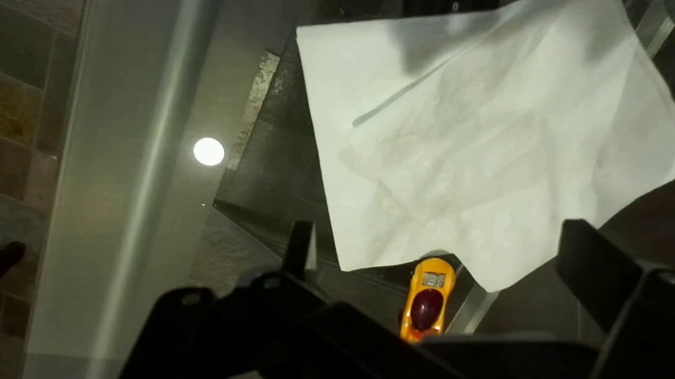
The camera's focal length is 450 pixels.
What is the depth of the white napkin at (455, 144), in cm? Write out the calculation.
True size: about 21.8 cm
Edges: (322, 177), (670, 92)
Size in pixels = sqrt((670 - 322)^2 + (177 - 92)^2) = 358 px
Depth = focal length * true size / size in pixels = 450 * 21.8 / 358 = 27.4 cm
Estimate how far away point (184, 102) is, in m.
0.284
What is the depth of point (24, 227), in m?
1.180
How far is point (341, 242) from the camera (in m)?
0.313
